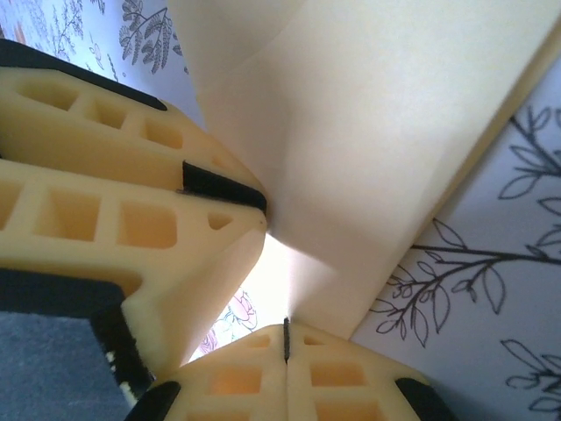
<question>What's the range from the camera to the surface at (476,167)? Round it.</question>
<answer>0.05 metres</answer>
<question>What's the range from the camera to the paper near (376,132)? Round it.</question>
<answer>0.05 metres</answer>
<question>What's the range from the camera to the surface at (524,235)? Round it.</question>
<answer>0.04 metres</answer>
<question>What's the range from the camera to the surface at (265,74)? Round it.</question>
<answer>0.07 metres</answer>
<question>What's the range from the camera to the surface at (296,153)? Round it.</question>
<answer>0.07 metres</answer>
